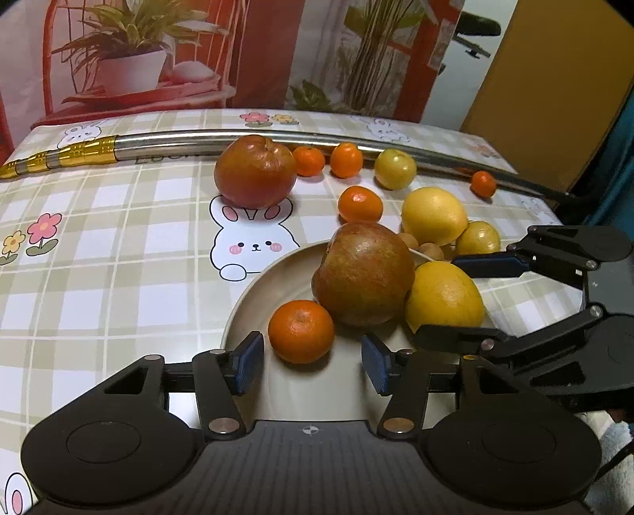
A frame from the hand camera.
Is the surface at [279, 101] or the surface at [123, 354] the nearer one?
surface at [123, 354]

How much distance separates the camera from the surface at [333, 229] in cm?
24.3

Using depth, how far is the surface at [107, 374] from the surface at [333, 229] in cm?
19.9

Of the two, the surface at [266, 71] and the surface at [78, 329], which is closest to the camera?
surface at [78, 329]

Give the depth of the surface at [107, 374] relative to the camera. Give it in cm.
13.3

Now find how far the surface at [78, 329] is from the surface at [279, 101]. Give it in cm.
56.7

